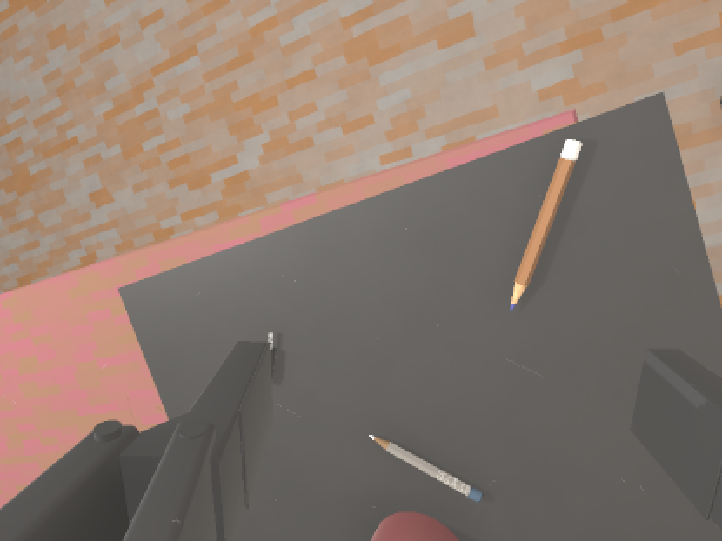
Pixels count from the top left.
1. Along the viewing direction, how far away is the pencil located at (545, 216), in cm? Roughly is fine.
It's roughly 32 cm from the lens.
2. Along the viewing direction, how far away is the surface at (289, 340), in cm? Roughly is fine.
It's roughly 41 cm from the lens.
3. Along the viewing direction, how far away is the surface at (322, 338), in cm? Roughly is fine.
It's roughly 40 cm from the lens.
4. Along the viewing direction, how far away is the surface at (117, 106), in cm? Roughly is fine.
It's roughly 157 cm from the lens.
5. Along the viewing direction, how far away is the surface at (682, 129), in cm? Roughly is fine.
It's roughly 107 cm from the lens.
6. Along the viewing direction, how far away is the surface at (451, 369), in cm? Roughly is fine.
It's roughly 37 cm from the lens.
